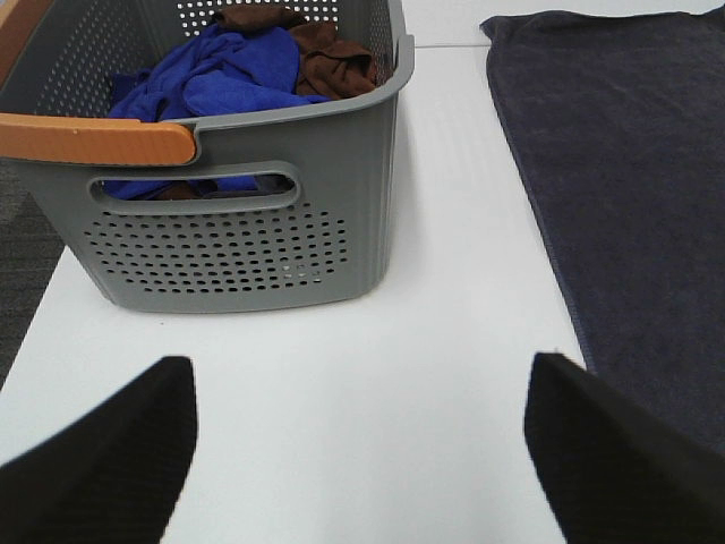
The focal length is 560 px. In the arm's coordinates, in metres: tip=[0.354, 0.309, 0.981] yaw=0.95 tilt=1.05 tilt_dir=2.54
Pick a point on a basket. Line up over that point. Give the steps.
Basket: pixel (244, 243)
Spot straight below the gripper: below the image
Error right in the image ≈ -0.078 m
Error up in the image ≈ 0.184 m
Image right, in the arm's axes = (cos(yaw), sin(yaw)) = (cos(0.95), sin(0.95)) = (0.582, 0.813)
Image up, in the arm's axes = (-sin(yaw), cos(yaw)) = (-0.813, 0.582)
Move = error right × image right + error up × image up = -0.078 × (0.582, 0.813) + 0.184 × (-0.813, 0.582) = (-0.195, 0.044) m
Goal = tip + move = (0.354, 0.309) + (-0.195, 0.044) = (0.159, 0.353) m
Distance to move = √((-0.195)² + 0.044²) = 0.200 m
Lined up before moving (within 0.02 m)? 0.200 ≥ 0.02, so no
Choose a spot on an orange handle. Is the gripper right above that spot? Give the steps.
Orange handle: pixel (96, 138)
Spot straight below the gripper: below the image
Error right in the image ≈ -0.136 m
Error up in the image ≈ 0.175 m
Image right, in the arm's axes = (cos(yaw), sin(yaw)) = (cos(0.95), sin(0.95)) = (0.582, 0.813)
Image up, in the arm's axes = (-sin(yaw), cos(yaw)) = (-0.813, 0.582)
Move = error right × image right + error up × image up = -0.136 × (0.582, 0.813) + 0.175 × (-0.813, 0.582) = (-0.221, -0.009) m
Goal = tip + move = (0.354, 0.309) + (-0.221, -0.009) = (0.133, 0.300) m
Distance to move = √((-0.221)² + (-0.009)²) = 0.221 m
Lined up (within 0.02 m)? 0.221 ≥ 0.02, so no
